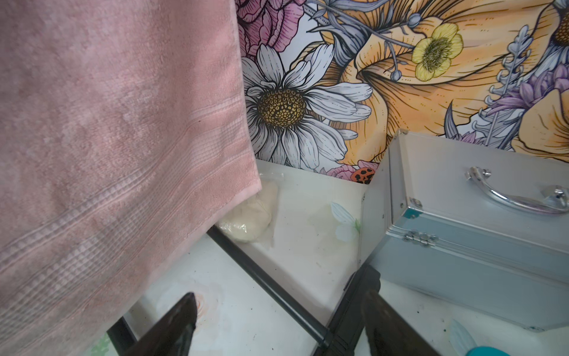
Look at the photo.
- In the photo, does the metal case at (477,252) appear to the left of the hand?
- no
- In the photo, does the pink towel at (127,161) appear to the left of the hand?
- yes
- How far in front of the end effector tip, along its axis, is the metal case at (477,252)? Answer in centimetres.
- approx. 10.8 cm
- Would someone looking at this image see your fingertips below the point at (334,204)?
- yes
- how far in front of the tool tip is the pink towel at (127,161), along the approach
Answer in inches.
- approx. 3.1 in
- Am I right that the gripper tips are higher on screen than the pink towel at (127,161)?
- no
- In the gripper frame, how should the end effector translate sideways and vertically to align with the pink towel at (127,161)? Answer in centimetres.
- left by 11.5 cm, up by 3.7 cm
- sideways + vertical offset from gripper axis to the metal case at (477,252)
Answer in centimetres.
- right by 22.1 cm, down by 7.4 cm
